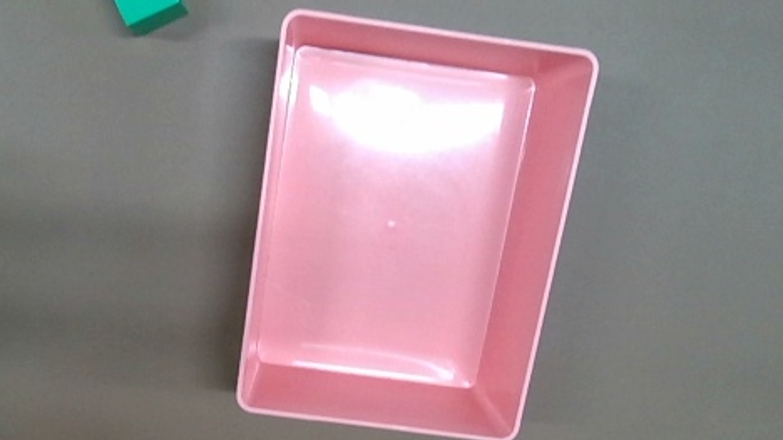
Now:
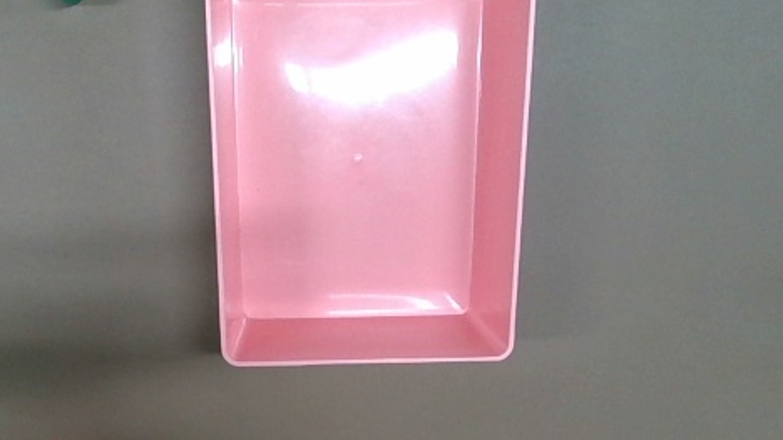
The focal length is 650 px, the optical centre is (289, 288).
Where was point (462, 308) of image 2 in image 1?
[469, 383]
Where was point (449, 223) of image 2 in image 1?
[469, 299]
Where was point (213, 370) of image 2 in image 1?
[221, 409]
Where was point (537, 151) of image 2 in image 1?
[563, 243]
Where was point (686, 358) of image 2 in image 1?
out of view
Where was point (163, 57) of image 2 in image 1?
[220, 99]
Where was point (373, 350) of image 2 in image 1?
[383, 414]
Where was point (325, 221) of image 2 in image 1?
[351, 279]
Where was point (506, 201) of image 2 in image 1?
[531, 290]
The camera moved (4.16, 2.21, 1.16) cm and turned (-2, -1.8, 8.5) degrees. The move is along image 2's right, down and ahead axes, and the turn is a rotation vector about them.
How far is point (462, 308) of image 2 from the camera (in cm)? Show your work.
In image 1: (469, 383)
Lens distortion: small
With the camera's turn undone = (469, 383) rotated by (2, 1.8, -8.5) degrees = (501, 332)
Shift in x = 501 - 462 = 39 px
Pixels from centre = 501 - 289 = 212 px
Depth = (focal length · move right - pixels from centre · move ahead) / shift = (650 · 4.16 - 212 · 1.16) / 39 = (2704 - 245.92) / 39 = 2458.08 / 39 = 63.0 cm
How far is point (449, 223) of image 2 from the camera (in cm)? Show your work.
In image 1: (469, 299)
Lens distortion: small
With the camera's turn undone = (469, 299) rotated by (2, 1.8, -8.5) degrees = (489, 248)
Shift in x = 489 - 449 = 40 px
Pixels from centre = 489 - 289 = 200 px
Depth = (focal length · move right - pixels from centre · move ahead) / shift = (650 · 4.16 - 200 · 1.16) / 40 = (2704 - 232) / 40 = 2472 / 40 = 61.8 cm
